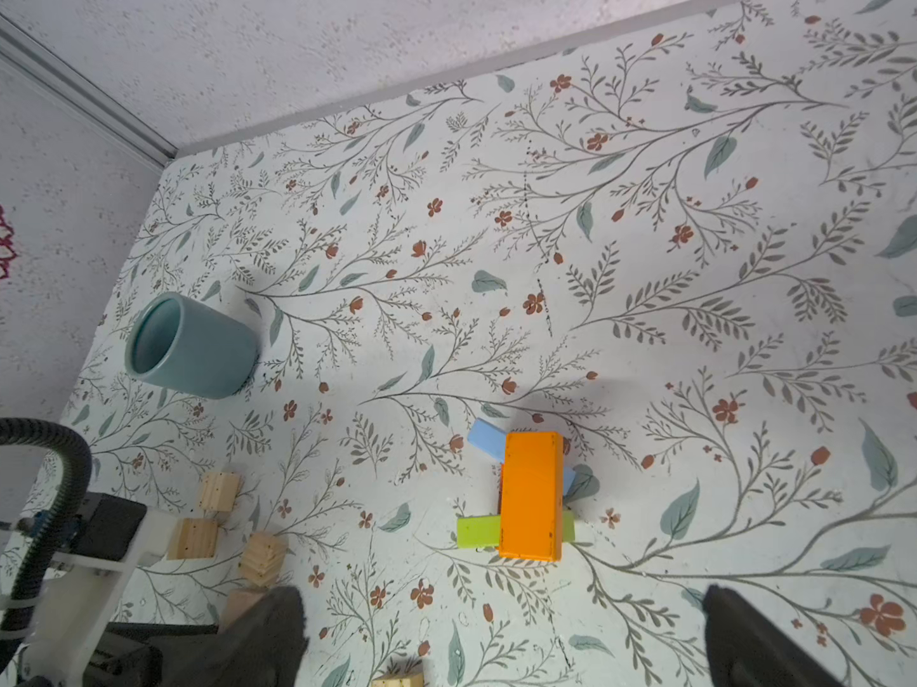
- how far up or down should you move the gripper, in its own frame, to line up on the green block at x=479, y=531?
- Shift 9.0cm down.
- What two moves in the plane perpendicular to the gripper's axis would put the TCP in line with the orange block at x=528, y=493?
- The gripper should go 1.4cm right and 6.0cm down.
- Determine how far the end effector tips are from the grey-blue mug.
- 37.8cm away.
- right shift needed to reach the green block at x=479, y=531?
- No.
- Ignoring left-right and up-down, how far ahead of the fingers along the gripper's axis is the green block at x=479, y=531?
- The green block at x=479, y=531: 10.8cm.
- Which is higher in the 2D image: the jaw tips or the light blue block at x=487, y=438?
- In the 2D image, the light blue block at x=487, y=438 appears higher than the jaw tips.
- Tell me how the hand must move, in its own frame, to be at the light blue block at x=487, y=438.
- Go 0.8cm left, 5.7cm down and 14.2cm forward.
